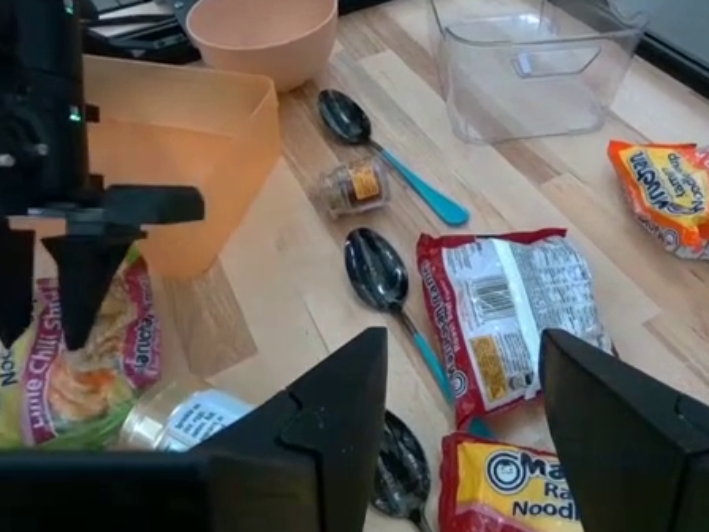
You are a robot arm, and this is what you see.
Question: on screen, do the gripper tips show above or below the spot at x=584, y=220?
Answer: Below

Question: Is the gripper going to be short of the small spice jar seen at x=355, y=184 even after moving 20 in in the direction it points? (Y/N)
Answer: N

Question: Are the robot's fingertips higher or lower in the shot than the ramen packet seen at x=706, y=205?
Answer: Lower

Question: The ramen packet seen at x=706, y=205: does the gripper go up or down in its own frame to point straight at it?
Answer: Down

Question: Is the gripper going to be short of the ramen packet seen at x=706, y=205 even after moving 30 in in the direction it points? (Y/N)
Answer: N

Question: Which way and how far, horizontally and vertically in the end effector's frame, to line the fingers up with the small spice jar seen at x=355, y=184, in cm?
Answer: Left by 5.9 cm; down by 3.1 cm

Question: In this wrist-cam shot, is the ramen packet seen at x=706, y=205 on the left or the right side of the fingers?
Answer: Right

